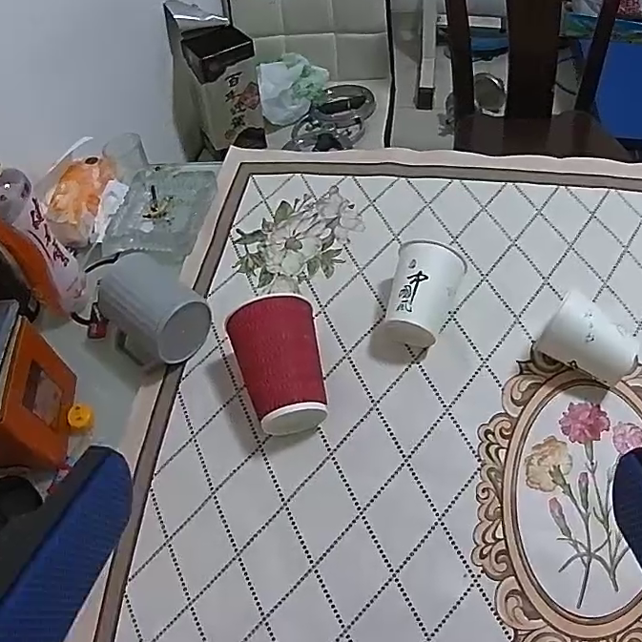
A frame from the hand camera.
How far from the camera would you say the dark wooden chair is? No need to be exact.
Answer:
It's about 47 inches away.
For a two-finger grasp, how wide is the red cup @ column 277, row 362? No need to be exact.
Answer:
Around 3 inches across.
Sanity check: how long is the white cup @ column 419, row 298 really? No need to be exact.
Answer:
It's about 4 inches long.
closest to cam between the white cup @ column 419, row 298 and the patterned tablecloth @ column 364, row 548?
Answer:
Should be the patterned tablecloth.
I'd like to know the distance between the patterned tablecloth and the dark wooden chair @ column 533, row 33. No need to be exact.
Answer:
My estimate is 44 inches.
Can the hand, opened 5 inches, get around the white cup @ column 419, row 298? Yes or no?
Answer:
yes
depth from camera for the grey cup @ column 155, row 312
No need to be exact.
Answer:
21 inches.
